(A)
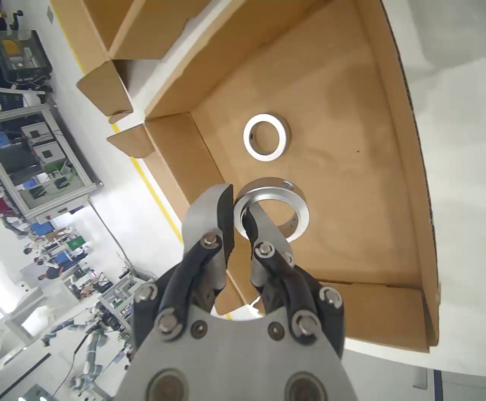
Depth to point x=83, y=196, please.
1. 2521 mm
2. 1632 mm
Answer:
1.
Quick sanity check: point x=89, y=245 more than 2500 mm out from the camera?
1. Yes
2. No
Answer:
1.
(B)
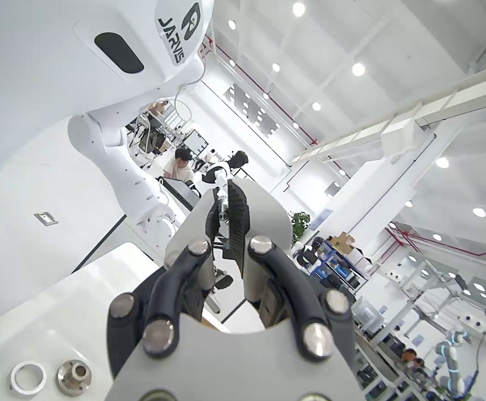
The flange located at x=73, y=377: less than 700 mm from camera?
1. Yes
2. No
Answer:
1.
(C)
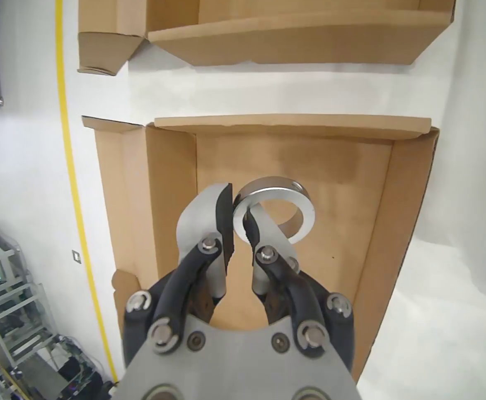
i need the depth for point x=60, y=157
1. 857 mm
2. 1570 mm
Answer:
2.
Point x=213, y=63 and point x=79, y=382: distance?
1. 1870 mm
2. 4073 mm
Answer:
2.
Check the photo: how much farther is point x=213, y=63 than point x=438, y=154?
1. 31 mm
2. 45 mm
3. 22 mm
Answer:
2.
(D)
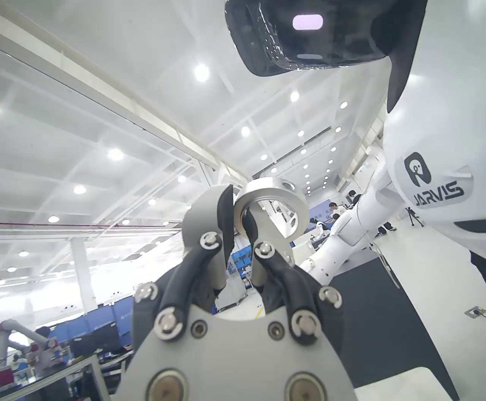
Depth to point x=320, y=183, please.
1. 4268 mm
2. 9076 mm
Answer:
2.
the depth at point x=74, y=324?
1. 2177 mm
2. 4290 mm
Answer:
2.
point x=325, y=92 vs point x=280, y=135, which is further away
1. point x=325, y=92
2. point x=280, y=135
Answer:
2.
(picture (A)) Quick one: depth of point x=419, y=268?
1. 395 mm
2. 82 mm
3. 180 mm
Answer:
3.
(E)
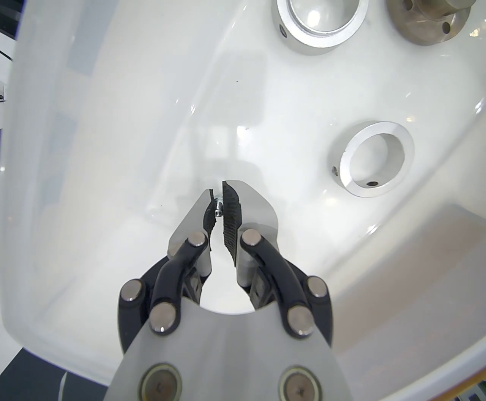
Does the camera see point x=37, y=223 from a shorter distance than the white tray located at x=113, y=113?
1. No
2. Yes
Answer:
1.
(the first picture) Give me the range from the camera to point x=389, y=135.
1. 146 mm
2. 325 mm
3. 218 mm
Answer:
1.
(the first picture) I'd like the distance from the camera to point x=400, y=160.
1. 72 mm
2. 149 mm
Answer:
2.
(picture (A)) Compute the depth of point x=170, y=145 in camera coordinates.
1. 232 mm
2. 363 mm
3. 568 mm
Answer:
1.
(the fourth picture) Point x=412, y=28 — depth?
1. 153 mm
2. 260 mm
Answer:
1.
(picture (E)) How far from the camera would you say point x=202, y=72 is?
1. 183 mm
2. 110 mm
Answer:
2.
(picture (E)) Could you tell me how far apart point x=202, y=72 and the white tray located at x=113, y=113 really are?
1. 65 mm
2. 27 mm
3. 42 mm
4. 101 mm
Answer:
1.
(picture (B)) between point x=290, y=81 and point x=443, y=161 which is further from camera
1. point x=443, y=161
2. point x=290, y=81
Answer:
2.
